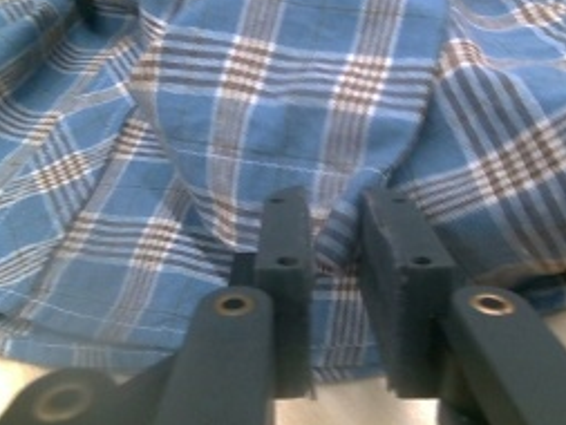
[INFO] point (126, 401) depth from viewpoint (inches): 2.4
[INFO] nearest to cam (point (57, 189)|point (253, 182)): point (253, 182)
[INFO] point (502, 235) → point (72, 142) length (inches): 6.1
[INFO] point (168, 233) depth value (inches): 6.3
[INFO] point (502, 235) depth from viewpoint (inches): 4.4
[INFO] greater camera distance (point (72, 142), point (72, 27)): point (72, 27)
[INFO] line length point (253, 182) to point (168, 233) (inches): 1.7
